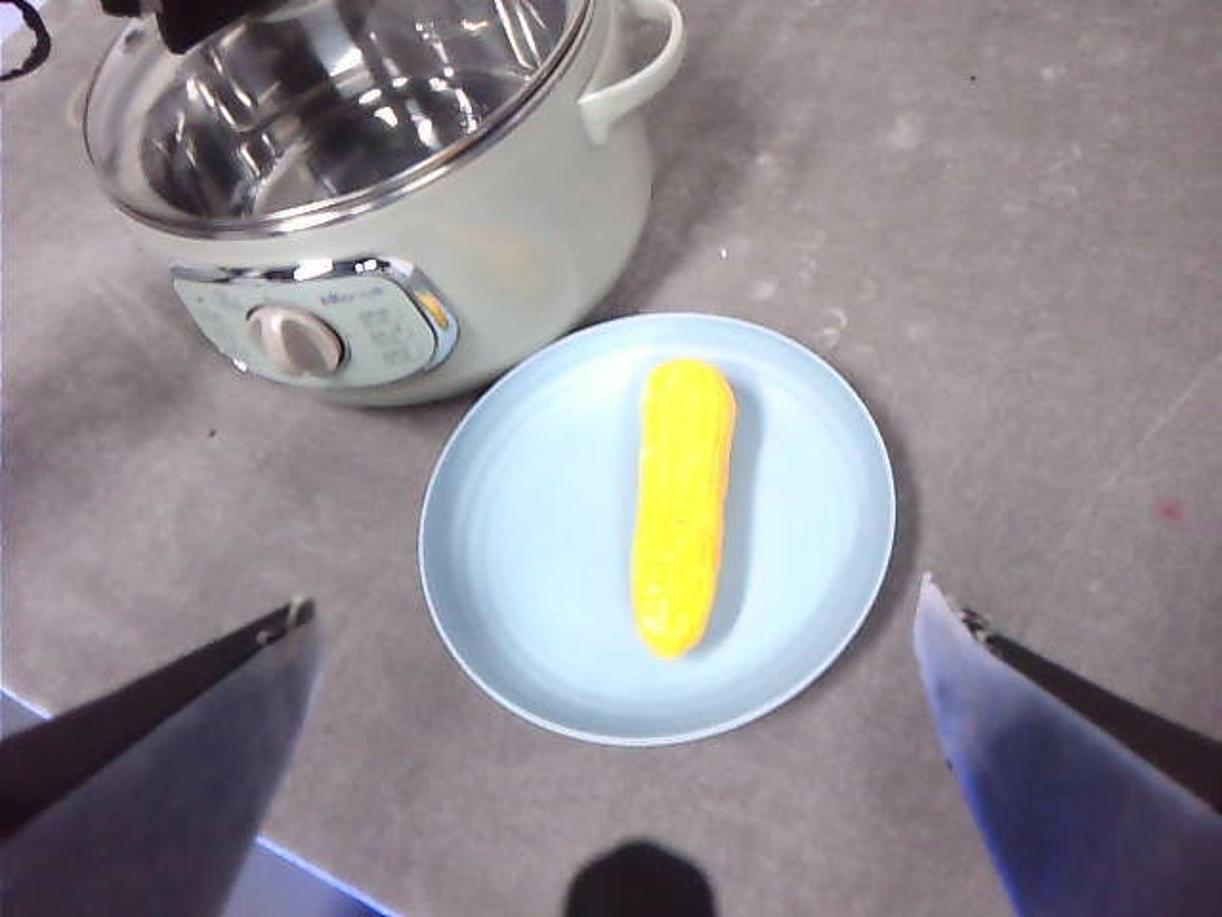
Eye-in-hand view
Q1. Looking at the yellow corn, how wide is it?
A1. About 3.4 cm

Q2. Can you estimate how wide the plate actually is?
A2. About 19.7 cm

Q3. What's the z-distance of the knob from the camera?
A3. About 36.0 cm

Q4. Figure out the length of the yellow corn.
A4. About 12.7 cm

